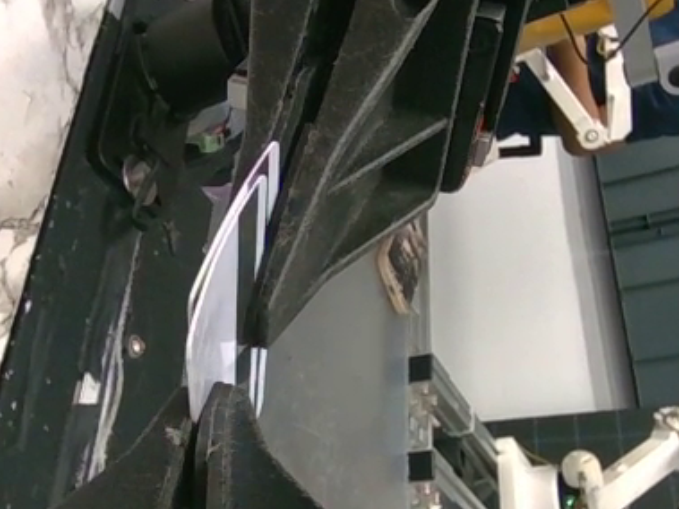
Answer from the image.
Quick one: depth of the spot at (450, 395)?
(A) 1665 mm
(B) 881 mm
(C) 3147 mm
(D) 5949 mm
(B) 881 mm
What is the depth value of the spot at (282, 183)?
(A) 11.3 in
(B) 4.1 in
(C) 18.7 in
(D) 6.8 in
(D) 6.8 in
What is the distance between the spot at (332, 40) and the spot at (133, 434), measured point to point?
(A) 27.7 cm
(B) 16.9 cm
(A) 27.7 cm
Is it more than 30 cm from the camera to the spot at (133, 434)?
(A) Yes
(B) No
(A) Yes
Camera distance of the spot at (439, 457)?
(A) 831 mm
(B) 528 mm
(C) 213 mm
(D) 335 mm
(A) 831 mm
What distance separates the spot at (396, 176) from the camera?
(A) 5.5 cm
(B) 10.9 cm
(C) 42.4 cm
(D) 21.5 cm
(D) 21.5 cm
